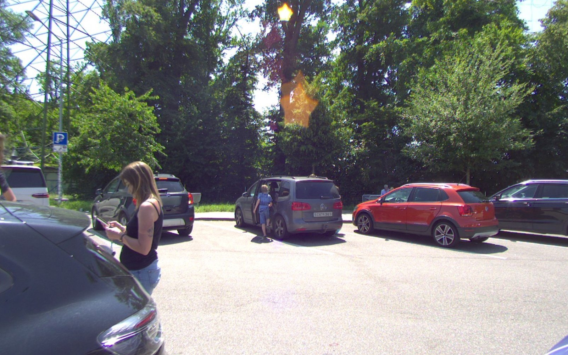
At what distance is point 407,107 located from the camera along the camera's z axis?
23.4 m

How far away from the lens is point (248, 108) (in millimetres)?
26726

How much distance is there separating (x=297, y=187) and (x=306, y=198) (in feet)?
1.19

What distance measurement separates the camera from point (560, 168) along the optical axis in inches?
778

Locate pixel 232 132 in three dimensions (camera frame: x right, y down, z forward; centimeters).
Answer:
(-415, -345, 2811)

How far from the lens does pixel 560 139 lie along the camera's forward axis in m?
19.8

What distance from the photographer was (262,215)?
9.23 m

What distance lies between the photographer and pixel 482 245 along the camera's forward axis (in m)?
8.47

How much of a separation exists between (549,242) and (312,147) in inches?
414

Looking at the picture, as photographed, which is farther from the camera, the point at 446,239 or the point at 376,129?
the point at 376,129

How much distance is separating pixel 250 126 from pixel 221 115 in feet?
9.83

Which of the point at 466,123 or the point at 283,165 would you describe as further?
the point at 283,165

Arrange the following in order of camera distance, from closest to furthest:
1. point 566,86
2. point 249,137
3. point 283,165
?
1. point 566,86
2. point 249,137
3. point 283,165

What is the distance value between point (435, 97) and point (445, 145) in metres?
2.42

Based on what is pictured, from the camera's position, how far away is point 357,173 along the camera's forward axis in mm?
25775

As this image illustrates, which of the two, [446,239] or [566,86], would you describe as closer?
[446,239]

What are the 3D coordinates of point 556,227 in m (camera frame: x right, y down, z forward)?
(6.87, 1.22, 9.11)

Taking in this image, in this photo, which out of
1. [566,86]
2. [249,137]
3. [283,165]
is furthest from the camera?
[283,165]

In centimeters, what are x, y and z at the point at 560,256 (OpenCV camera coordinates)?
(560, 155, 730)

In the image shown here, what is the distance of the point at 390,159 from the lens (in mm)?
24505

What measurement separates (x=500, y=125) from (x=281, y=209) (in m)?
12.1

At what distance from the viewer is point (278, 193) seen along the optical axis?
9686 mm

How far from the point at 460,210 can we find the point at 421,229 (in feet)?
3.51
